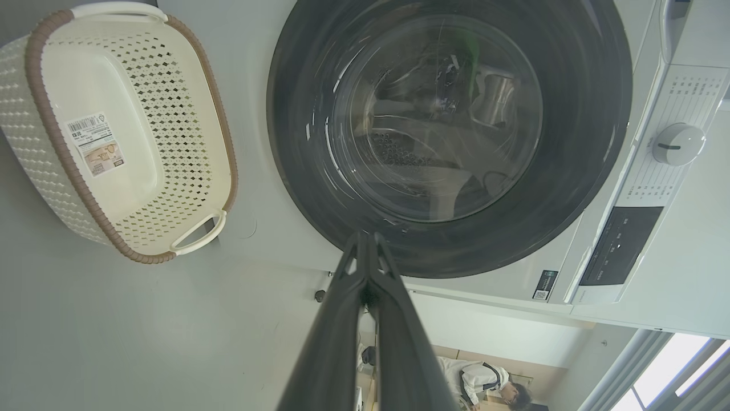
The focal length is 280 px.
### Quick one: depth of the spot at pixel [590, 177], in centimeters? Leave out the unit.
35.9

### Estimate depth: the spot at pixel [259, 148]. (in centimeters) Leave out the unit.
47.4

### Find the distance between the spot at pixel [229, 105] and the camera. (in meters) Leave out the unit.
0.452

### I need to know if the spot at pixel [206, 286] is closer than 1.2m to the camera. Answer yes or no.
yes

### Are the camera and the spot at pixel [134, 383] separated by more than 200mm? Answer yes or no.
yes

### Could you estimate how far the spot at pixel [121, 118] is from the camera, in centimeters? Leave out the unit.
39.8

